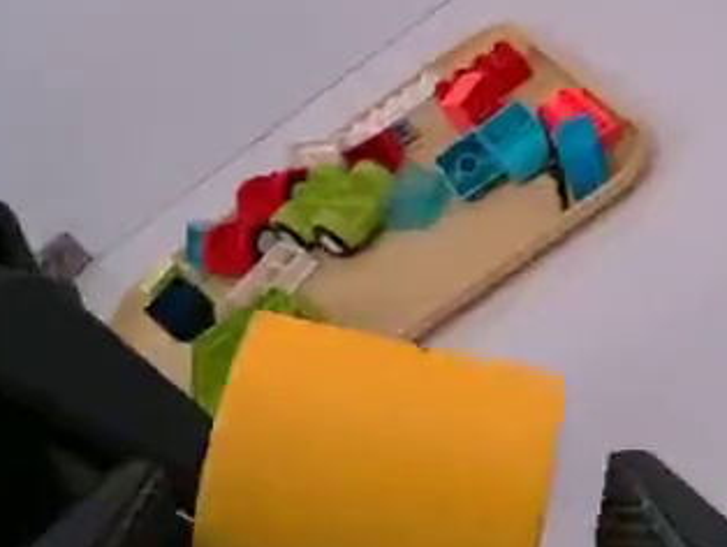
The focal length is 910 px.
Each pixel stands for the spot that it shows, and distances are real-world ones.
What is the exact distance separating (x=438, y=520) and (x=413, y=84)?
0.62 metres

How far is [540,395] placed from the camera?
3.41 inches

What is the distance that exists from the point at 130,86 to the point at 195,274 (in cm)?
19.2

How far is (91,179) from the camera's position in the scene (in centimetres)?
80.3

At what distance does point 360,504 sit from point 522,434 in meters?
0.02

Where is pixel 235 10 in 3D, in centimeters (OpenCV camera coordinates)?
(-10.9, -22.2, 75.2)

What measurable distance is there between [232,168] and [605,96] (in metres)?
0.39

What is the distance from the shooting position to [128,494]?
86 millimetres

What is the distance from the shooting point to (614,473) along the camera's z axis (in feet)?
0.30

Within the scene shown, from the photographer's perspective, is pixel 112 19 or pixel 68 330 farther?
pixel 112 19

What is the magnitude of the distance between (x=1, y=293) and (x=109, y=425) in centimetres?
2.8

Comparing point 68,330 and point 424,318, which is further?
point 424,318

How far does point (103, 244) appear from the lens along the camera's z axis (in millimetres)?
838

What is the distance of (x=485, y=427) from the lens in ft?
0.28

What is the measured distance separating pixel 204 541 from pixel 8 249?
9.0cm

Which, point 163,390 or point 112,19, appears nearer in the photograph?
point 163,390

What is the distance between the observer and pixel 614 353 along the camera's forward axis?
15.64 inches

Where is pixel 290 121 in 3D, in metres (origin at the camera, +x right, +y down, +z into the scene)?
(-0.065, -0.137, 0.810)

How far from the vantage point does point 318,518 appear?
0.273ft

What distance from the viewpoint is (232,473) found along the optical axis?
0.279 ft

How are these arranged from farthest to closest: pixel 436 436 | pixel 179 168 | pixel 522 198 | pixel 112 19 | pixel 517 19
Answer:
pixel 179 168, pixel 112 19, pixel 517 19, pixel 522 198, pixel 436 436

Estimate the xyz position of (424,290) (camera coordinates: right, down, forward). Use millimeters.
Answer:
(34, 9, 507)

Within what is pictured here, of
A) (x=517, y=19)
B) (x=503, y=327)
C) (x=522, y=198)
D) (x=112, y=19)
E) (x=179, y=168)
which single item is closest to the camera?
(x=503, y=327)
